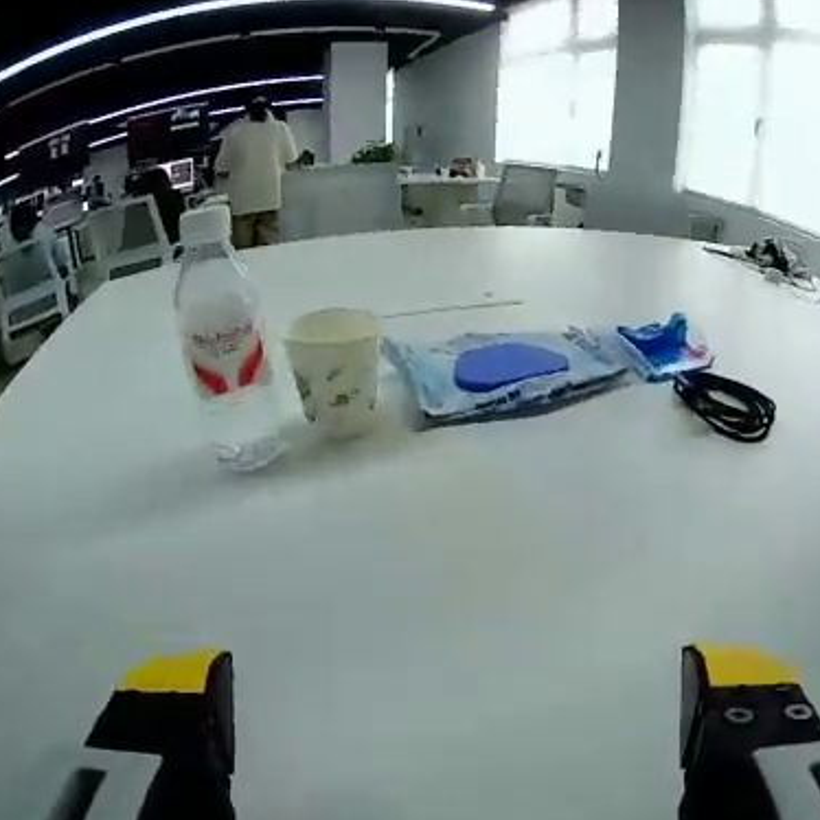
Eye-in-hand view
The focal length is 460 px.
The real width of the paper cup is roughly 5.8 centimeters.
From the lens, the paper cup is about 29.5 centimeters away.
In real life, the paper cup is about 9.4 centimeters long.
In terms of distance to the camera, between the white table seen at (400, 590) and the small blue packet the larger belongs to the small blue packet.
